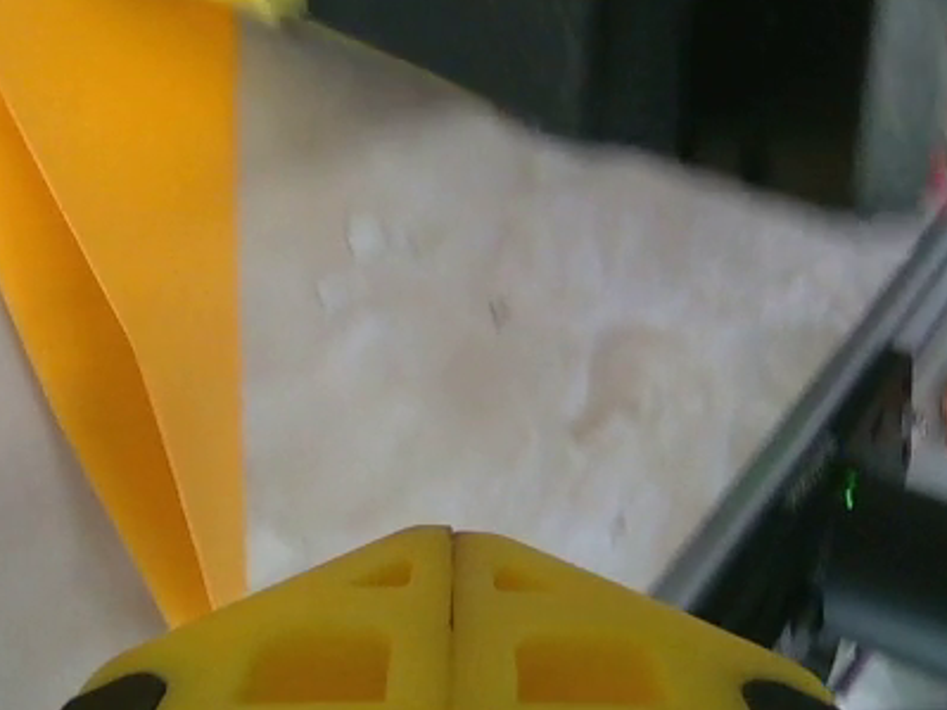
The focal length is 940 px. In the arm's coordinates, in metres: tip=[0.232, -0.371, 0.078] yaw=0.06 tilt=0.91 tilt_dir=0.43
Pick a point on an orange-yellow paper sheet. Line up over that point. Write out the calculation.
Orange-yellow paper sheet: pixel (77, 77)
Spot straight below the gripper: (119, 430)
Gap right in the image ≈ -0.004 m
Gap up in the image ≈ 0.050 m
Image right, in the arm's axes = (cos(yaw), sin(yaw)) = (cos(0.06), sin(0.06)) = (0.998, 0.060)
Image up, in the arm's axes = (-sin(yaw), cos(yaw)) = (-0.060, 0.998)
Move = gap right × image right + gap up × image up = -0.004 × (0.998, 0.060) + 0.050 × (-0.060, 0.998) = (-0.007, 0.050) m
New position = tip + move = (0.232, -0.371) + (-0.007, 0.050) = (0.225, -0.321) m
Distance to move = √((-0.007)² + 0.050²) = 0.050 m
Lined up before the move (within 0.02 m)? 0.050 ≥ 0.02, so no
